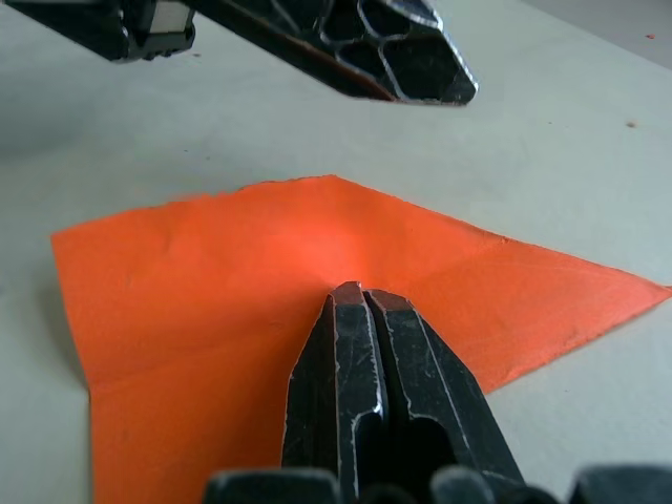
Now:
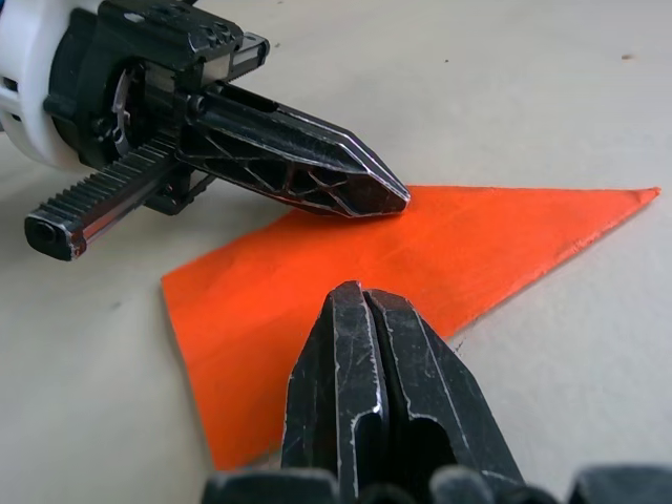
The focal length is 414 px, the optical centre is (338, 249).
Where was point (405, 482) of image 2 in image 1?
on the gripper
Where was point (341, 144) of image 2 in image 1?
moved
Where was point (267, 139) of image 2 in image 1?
moved
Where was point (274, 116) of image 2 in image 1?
moved
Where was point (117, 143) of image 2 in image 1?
moved
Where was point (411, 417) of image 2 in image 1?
on the gripper
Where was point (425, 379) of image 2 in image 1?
on the gripper
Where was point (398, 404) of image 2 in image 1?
on the gripper
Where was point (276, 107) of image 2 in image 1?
moved
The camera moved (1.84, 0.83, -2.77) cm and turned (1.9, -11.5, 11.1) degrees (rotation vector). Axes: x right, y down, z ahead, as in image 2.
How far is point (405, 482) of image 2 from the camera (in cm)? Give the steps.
Same point in image 1: it moves with the camera, so can't triangulate
Depth by eye ≈ 6.0 cm
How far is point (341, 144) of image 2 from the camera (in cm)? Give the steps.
Same point in image 1: it moved, so can't triangulate
Depth by eye ≈ 12.6 cm
